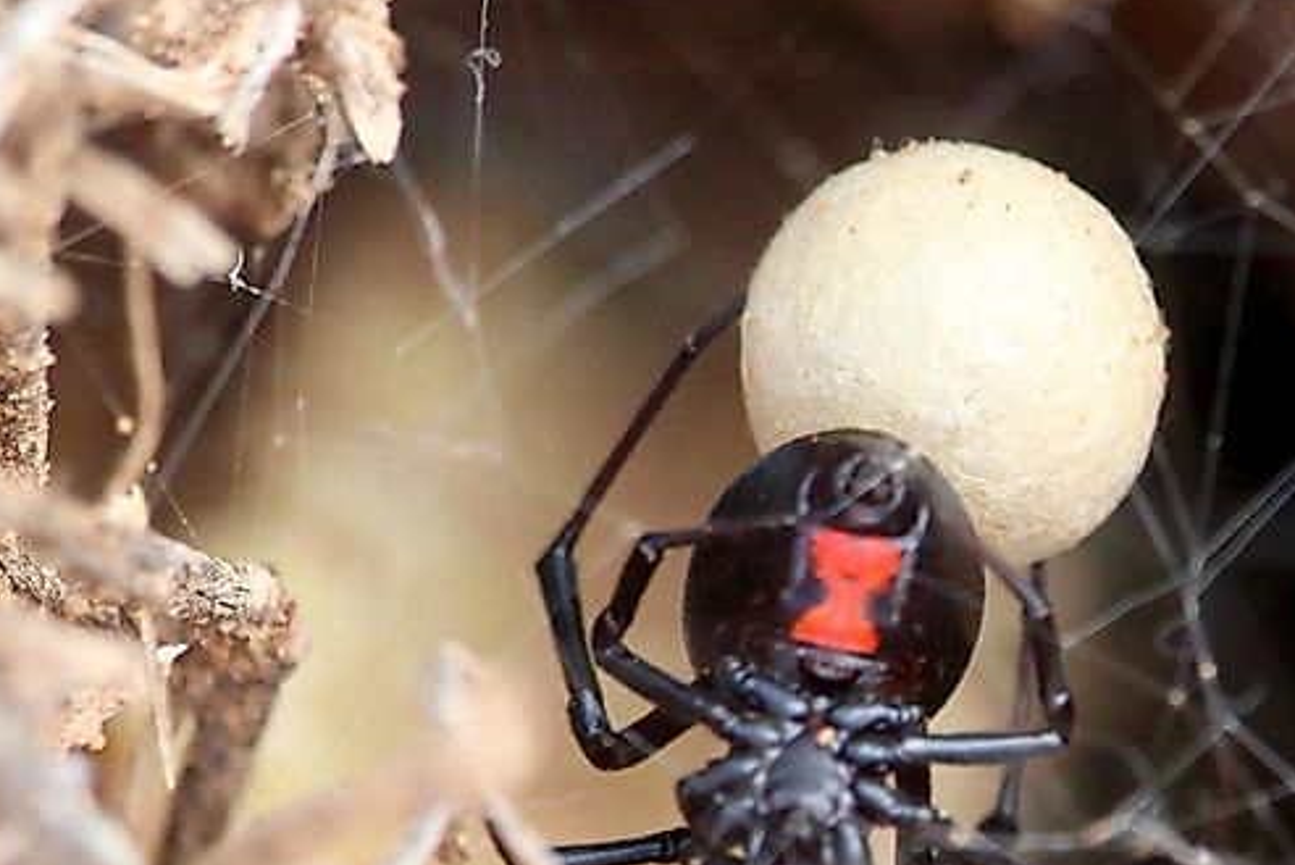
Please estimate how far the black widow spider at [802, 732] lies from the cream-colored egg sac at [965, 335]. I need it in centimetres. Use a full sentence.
The real-world distance between the black widow spider at [802, 732] and the cream-colored egg sac at [965, 335] is approximately 1.7 centimetres.

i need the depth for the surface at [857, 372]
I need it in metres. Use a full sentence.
Seen from the camera, the surface at [857, 372] lies at a depth of 0.106 metres.

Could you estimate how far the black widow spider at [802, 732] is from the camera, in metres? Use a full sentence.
In camera coordinates, the black widow spider at [802, 732] has a depth of 0.116 metres.

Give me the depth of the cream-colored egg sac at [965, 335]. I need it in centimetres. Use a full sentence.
The cream-colored egg sac at [965, 335] lies at roughly 10.4 centimetres from the camera.

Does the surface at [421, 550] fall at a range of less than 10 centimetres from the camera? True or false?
False

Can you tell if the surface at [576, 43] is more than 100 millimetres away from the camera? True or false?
True

